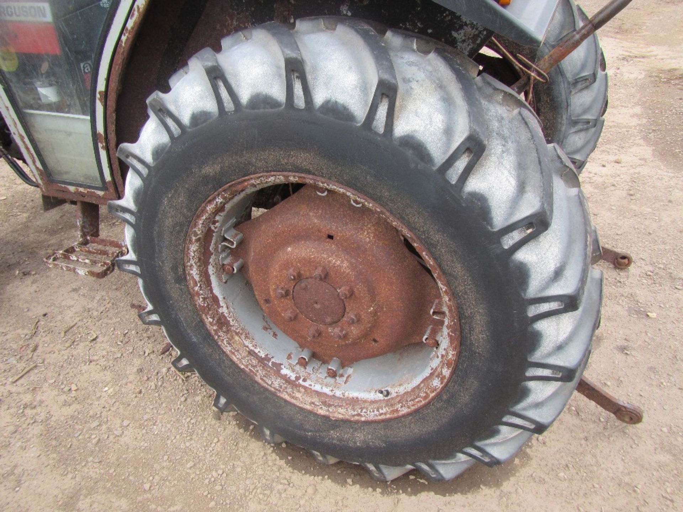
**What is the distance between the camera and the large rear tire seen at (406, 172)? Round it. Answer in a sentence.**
The depth of the large rear tire seen at (406, 172) is 1.9 m.

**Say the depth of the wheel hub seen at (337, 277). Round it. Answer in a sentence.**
The range from the camera to the wheel hub seen at (337, 277) is 2.3 m.

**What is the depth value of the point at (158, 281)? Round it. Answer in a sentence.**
In camera coordinates, the point at (158, 281) has a depth of 2.4 m.

